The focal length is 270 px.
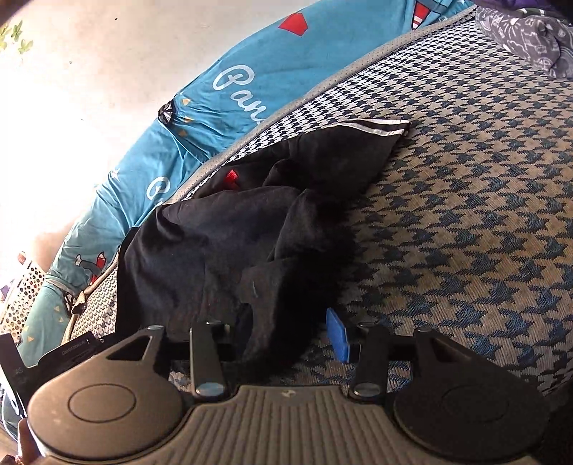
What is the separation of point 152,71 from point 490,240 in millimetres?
687

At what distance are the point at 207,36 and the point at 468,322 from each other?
0.667 meters

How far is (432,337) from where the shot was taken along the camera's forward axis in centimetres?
7.8

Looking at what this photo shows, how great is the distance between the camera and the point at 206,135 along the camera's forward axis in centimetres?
50.0

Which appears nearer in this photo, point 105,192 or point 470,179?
point 470,179

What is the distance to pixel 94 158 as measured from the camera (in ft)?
1.849

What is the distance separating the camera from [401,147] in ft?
0.776

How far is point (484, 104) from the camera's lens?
0.633 ft

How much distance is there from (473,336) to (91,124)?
0.816 meters

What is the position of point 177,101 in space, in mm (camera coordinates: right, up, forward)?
(-237, 314, 473)

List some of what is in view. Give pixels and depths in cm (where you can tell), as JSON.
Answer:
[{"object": "small red tag", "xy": [232, 178], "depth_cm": 29.7}, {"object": "black garment", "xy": [251, 222]}, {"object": "white-striped hem", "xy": [376, 127], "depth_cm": 26.4}, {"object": "patterned grey cloth", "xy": [530, 39]}]

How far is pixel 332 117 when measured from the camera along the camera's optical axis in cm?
35.0

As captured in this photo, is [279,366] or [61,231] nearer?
[279,366]

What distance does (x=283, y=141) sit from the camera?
0.309 metres

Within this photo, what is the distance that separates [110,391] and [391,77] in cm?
45.3

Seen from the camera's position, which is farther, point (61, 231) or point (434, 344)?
point (61, 231)

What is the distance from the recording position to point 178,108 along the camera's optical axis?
47.4cm

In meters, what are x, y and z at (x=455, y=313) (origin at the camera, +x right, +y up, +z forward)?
(0.095, -0.037, 0.128)
